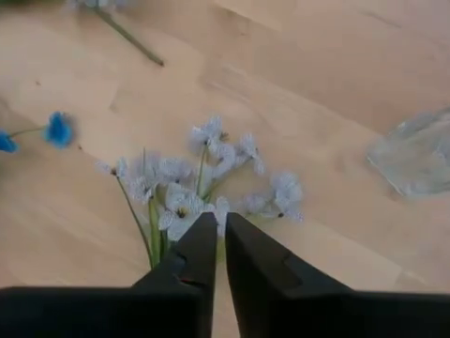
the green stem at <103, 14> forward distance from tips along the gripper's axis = 9.7 inches
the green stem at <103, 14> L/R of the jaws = left
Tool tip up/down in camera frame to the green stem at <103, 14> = up
